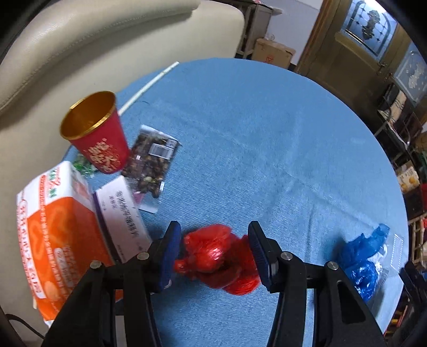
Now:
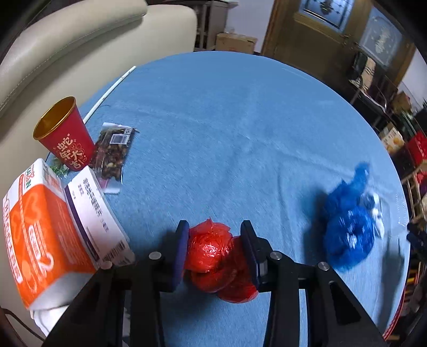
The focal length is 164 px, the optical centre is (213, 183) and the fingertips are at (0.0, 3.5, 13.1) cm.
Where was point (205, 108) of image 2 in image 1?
[251, 132]
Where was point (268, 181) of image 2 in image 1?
[301, 224]
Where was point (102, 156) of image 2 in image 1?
[139, 166]
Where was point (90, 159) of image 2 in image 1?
[124, 165]
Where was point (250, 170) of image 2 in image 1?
[288, 210]
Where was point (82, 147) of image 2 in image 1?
[118, 153]
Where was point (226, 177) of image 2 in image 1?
[267, 215]
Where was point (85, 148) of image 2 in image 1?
[120, 153]
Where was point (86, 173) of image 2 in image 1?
[120, 184]
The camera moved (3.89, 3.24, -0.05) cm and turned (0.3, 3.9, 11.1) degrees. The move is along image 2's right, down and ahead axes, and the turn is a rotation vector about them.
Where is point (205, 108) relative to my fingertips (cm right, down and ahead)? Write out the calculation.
Match in image 1: (251, 132)
Lens distortion: too large to triangulate
Depth ≈ 23.2 cm
Right of the camera ≈ -1.2 cm
Down from the camera ≈ -11.4 cm
Offset = (right, down, depth) − fingertips = (-1.2, -11.4, 23.2) − (0.0, 3.5, 13.1) = (-1.2, -14.9, 10.1) cm
If I closed now, would that point be between the fingertips? no
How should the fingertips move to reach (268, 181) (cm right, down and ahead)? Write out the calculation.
Match in image 1: (301, 224)
Lens distortion: too large to triangulate
Depth ≈ 18.3 cm
Right of the camera ≈ 6.4 cm
Down from the camera ≈ -0.2 cm
Offset = (right, down, depth) − fingertips = (6.4, -0.2, 18.3) − (0.0, 3.5, 13.1) = (6.4, -3.7, 5.2) cm
If I closed now, would that point be between the fingertips? no
